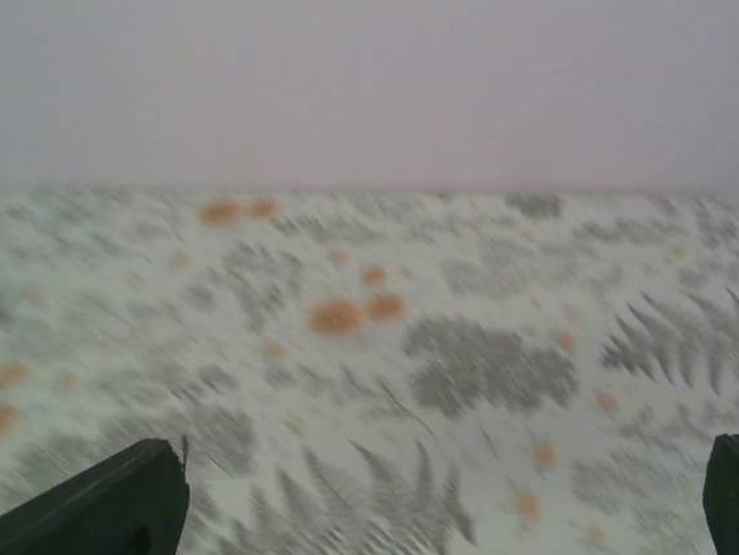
The surface at (417, 372): less than 0.16 m from camera?
[A] Yes
[B] No
B
the depth at the surface at (445, 295)?
[A] 2.34 m
[B] 0.78 m
[C] 0.45 m
[D] 1.35 m
C
Seen from the camera, which is farther off, the surface at (220, 456) or the surface at (24, 236)?
[A] the surface at (24, 236)
[B] the surface at (220, 456)
A
camera to the surface at (683, 73) distance pls
[A] 0.24 m
[B] 0.13 m
[C] 0.43 m
C
how far away is the surface at (377, 187) from the camera in this shot
[A] 0.79 m
[B] 0.55 m
B
